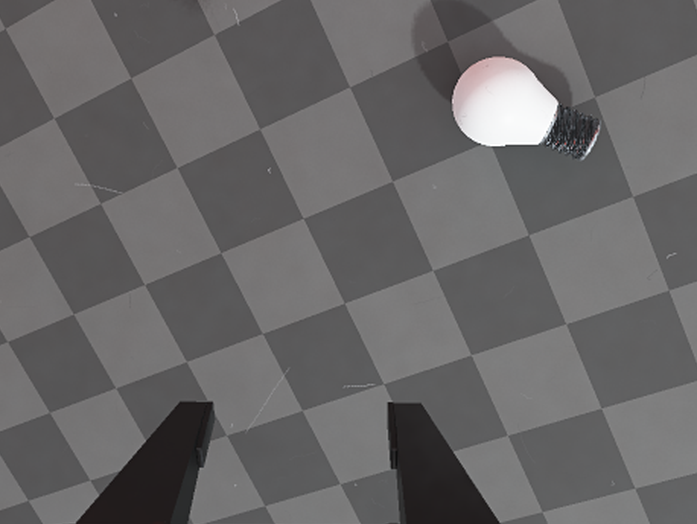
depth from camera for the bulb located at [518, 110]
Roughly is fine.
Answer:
8 in.
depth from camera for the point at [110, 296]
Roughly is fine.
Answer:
11 in.
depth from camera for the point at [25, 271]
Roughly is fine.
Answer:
11 in.
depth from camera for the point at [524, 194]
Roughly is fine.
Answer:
9 in.
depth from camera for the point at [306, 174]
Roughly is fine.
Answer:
10 in.
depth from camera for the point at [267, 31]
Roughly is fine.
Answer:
9 in.
